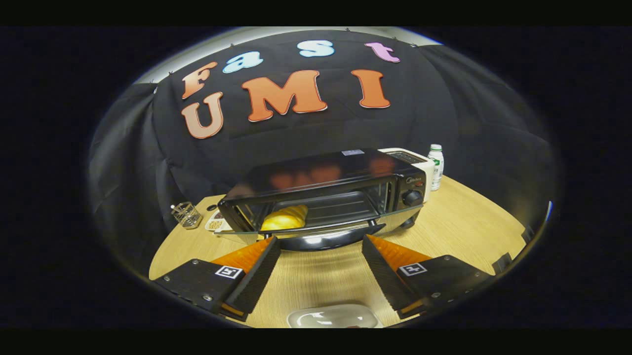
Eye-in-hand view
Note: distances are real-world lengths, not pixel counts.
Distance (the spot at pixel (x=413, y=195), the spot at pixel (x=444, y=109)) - 91 cm.
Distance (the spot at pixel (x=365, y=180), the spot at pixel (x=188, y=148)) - 106 cm.
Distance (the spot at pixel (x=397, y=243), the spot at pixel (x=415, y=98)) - 86 cm.
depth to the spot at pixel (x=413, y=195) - 25 cm.
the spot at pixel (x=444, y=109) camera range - 66 cm.
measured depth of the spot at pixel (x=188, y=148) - 75 cm.
